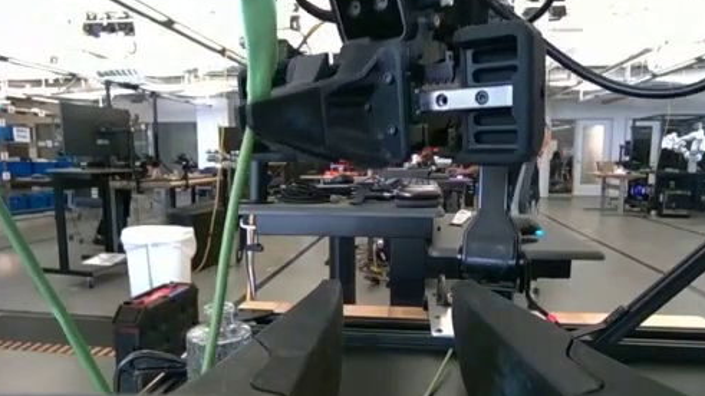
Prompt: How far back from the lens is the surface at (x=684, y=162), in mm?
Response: 5218 mm

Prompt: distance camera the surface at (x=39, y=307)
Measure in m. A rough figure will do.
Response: 3.35 m

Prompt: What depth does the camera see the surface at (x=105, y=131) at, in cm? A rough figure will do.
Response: 384 cm

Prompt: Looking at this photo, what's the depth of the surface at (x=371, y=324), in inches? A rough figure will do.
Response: 26 in

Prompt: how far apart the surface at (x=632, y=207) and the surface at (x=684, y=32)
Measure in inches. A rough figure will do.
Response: 76 in

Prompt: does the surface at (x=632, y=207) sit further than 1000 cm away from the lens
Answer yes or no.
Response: no

